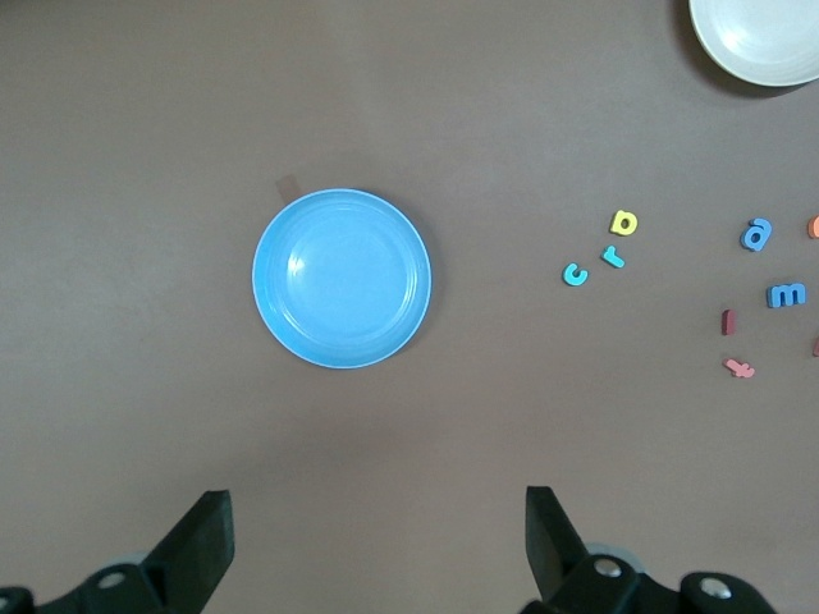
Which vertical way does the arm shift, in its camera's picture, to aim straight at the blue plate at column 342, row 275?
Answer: up
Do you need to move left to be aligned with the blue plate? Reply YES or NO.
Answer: YES.
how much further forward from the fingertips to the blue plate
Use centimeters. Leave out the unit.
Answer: 40.6
